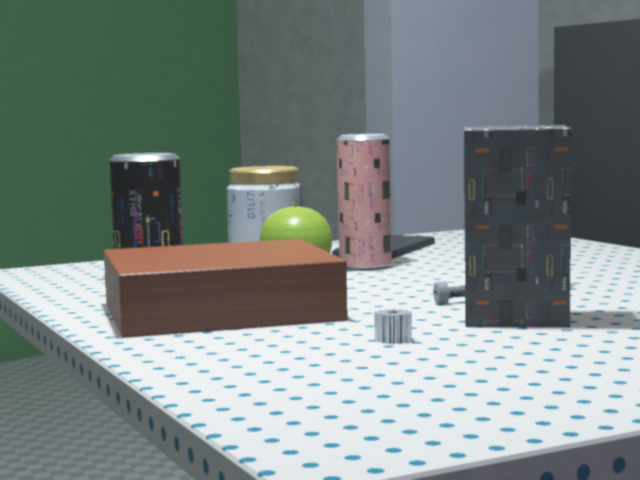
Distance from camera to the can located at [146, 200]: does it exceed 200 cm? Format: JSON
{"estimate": false}
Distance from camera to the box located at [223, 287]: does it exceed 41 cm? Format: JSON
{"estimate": true}
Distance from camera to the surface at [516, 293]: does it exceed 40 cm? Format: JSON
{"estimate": true}
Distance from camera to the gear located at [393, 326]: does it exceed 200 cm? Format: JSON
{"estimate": false}
